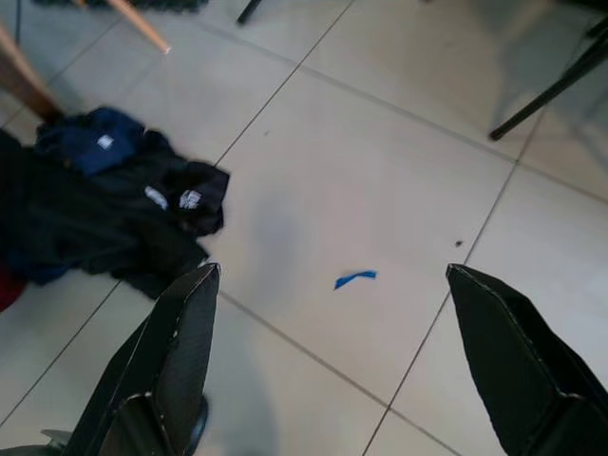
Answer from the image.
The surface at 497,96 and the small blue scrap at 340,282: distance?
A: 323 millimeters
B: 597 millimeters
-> B: 597 millimeters
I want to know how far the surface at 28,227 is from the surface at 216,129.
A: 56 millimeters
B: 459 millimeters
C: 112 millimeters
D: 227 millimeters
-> B: 459 millimeters
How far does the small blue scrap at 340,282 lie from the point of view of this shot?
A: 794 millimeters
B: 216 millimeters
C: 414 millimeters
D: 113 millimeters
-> A: 794 millimeters
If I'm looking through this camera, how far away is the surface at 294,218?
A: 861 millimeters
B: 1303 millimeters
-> A: 861 millimeters
